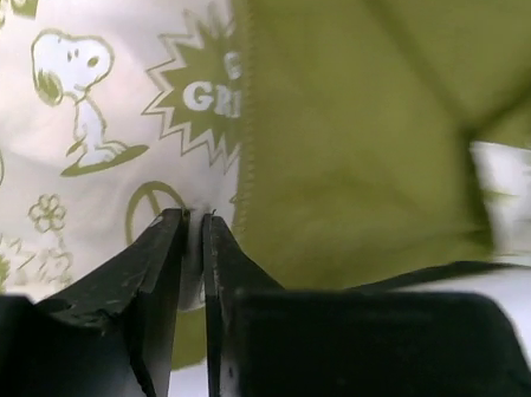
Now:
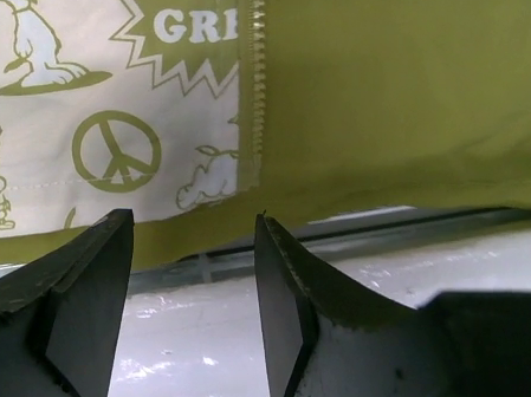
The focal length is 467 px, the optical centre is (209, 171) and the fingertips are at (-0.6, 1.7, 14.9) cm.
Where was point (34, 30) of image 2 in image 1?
[88, 115]
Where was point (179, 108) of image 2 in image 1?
[202, 172]
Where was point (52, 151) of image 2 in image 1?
[106, 226]
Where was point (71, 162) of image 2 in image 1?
[123, 234]
